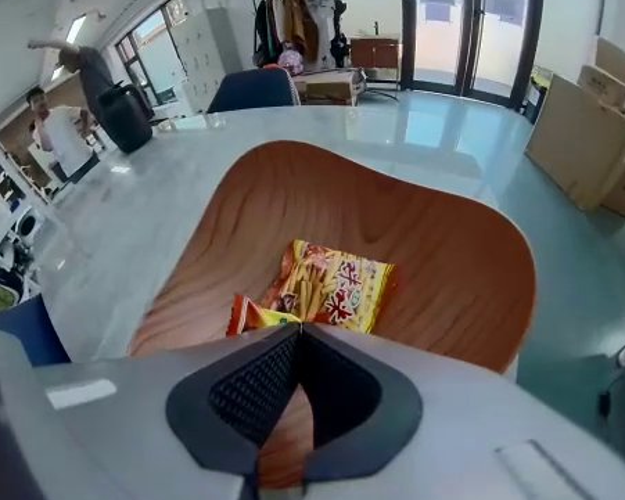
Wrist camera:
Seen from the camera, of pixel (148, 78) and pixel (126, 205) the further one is pixel (148, 78).
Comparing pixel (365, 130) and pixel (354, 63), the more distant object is pixel (354, 63).
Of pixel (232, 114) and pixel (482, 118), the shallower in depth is pixel (232, 114).
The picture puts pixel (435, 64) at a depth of 1.82 metres.
